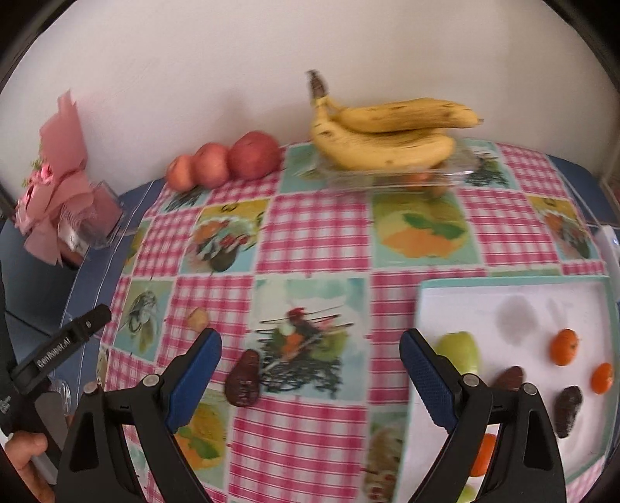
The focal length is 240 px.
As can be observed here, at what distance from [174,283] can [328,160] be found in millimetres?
249

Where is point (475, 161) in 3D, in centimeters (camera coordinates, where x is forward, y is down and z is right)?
(19.5, -11.5, 18.3)

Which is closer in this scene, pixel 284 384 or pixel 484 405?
pixel 484 405

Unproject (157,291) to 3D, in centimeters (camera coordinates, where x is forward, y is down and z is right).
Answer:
(28.8, 3.7, -21.5)

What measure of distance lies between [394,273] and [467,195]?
0.158 meters

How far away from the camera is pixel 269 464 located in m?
0.160

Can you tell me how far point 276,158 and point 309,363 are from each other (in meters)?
0.287

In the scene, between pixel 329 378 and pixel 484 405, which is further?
pixel 329 378

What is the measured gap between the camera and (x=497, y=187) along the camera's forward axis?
241 mm

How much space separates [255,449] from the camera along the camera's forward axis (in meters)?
0.170

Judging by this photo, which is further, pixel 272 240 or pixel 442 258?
pixel 272 240

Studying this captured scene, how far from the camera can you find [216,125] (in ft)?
1.169

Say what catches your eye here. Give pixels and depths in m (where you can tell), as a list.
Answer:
- white tray [515,300]
- green fruit [461,350]: 0.138 m
- dark wrinkled fruit [243,379]: 0.184 m
- small tan fruit [198,318]: 0.251 m

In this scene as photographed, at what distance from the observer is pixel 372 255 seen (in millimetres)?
232

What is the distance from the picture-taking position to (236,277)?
0.263 metres

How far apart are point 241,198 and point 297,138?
149mm

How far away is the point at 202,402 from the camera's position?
20.2 centimetres

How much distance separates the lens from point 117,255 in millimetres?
367
